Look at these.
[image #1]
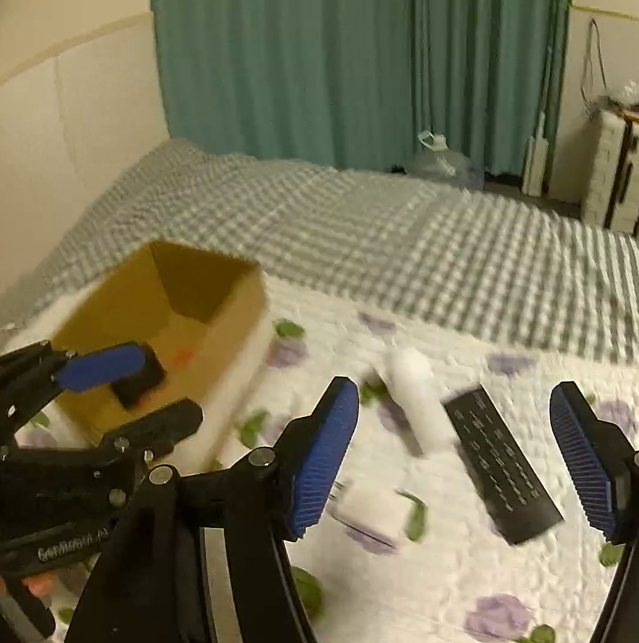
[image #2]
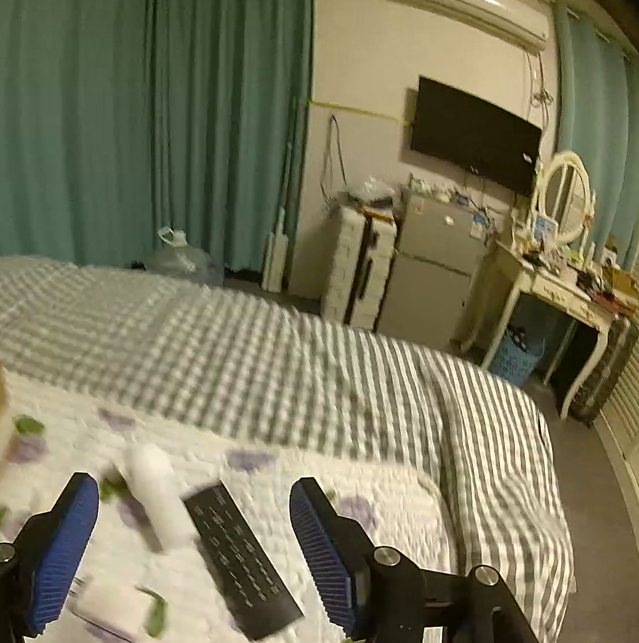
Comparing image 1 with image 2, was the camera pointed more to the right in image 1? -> no
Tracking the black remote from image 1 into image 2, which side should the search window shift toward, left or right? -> left
